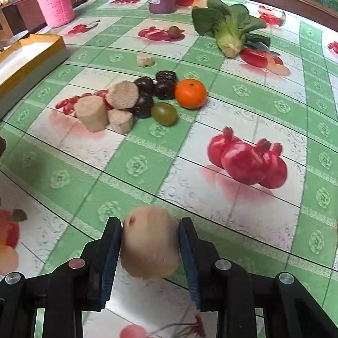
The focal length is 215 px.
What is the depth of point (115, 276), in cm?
15.7
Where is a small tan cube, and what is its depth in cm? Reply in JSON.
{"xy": [144, 59], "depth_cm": 27.1}
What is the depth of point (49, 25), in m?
0.425
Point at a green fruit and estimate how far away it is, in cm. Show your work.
Pixel: (163, 114)
Opposite edges: (152, 107), (177, 121)
Span in the image = √((177 − 152)² + (121 − 107)²) = 29 px
Real span ≈ 2.9 cm
Depth = focal length × real span ÷ span in the image = 215 × 2.9 ÷ 29 = 21.5 cm
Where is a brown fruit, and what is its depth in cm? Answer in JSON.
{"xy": [174, 32], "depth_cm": 30.8}
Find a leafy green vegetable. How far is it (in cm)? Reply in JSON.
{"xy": [229, 27], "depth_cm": 26.0}
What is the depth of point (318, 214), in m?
0.158
